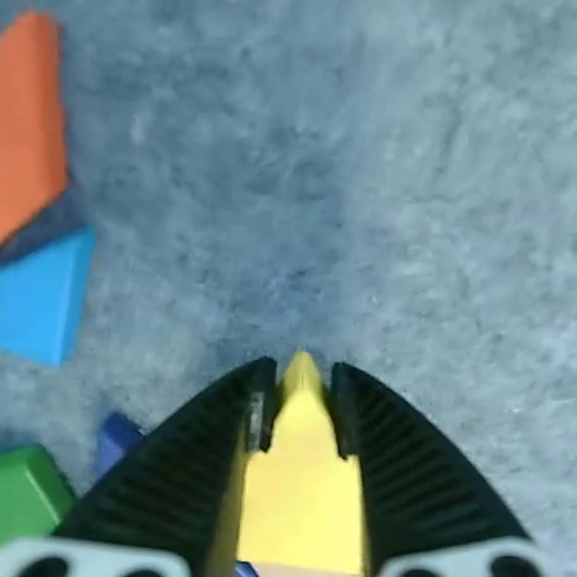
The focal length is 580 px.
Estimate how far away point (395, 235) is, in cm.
11.9
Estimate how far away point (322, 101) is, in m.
0.108
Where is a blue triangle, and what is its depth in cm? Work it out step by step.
Position in the image: (21, 308)
Endpoints: (2, 268), (48, 363)
Size in the image = sqrt((48 - 2)**2 + (363 - 268)**2) = 106 px
Actual size ~ 2.3 cm
Depth = focal length * actual size / size in the image = 580 * 2.3 / 106 = 12.6 cm
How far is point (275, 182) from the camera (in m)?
0.116
